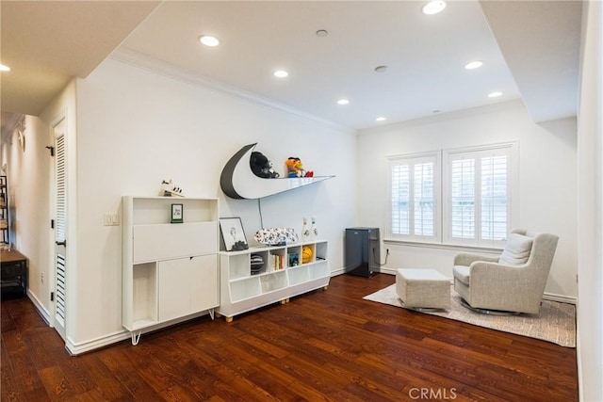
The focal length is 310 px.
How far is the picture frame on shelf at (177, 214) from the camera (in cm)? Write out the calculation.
Opposite edges: (177, 203), (177, 223)
Physical span: about 21.5 cm
Apparent span = 223 - 203 = 20 px
Depth = focal length * physical span / apparent span = 310 * 21.5 / 20 = 333.2 cm
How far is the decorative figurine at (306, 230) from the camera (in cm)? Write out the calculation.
Opposite edges: (305, 217), (306, 241)
Physical span: about 39.1 cm
Apparent span = sqrt((306 - 305)^2 + (241 - 217)^2) = 24 px
Depth = focal length * physical span / apparent span = 310 * 39.1 / 24 = 505.0 cm
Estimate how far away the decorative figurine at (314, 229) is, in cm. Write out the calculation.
Opposite edges: (313, 216), (315, 240)
Physical span: about 37.9 cm
Apparent span = sqrt((315 - 313)^2 + (240 - 216)^2) = 24 px
Depth = focal length * physical span / apparent span = 310 * 37.9 / 24 = 489.5 cm
